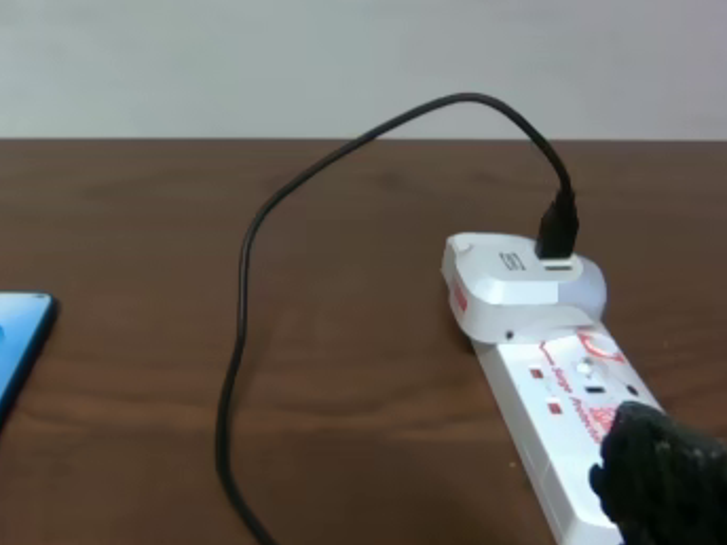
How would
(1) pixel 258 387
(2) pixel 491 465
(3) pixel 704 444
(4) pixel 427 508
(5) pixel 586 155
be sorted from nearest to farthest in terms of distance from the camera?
1. (3) pixel 704 444
2. (4) pixel 427 508
3. (2) pixel 491 465
4. (1) pixel 258 387
5. (5) pixel 586 155

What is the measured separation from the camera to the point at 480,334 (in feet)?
1.15

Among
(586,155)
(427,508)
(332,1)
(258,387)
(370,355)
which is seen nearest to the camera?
(427,508)

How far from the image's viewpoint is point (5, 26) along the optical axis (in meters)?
0.51

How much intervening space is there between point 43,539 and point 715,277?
1.352 feet

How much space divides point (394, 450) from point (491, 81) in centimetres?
38.1

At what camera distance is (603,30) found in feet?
1.94

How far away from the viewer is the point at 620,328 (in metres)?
0.41

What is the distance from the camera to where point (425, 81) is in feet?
1.94

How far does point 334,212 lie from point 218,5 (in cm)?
19.9

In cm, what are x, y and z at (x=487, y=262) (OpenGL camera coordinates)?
(5.8, 0.5, -35.4)

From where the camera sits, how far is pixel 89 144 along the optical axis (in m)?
0.56

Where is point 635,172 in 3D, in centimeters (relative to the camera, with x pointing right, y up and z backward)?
(21.1, 8.1, -59.1)

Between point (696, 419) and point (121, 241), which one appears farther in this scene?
point (121, 241)

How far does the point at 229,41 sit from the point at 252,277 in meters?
0.23

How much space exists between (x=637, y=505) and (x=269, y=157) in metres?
0.50

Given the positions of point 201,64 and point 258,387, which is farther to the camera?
point 201,64

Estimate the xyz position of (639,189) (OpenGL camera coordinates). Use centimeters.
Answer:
(20.5, 6.5, -56.5)

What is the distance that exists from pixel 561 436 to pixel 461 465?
0.143 ft

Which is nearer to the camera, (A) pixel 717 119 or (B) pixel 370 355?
(B) pixel 370 355

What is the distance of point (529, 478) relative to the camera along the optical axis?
31.7 cm

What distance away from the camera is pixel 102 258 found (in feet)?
1.39

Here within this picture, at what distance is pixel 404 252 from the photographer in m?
0.46
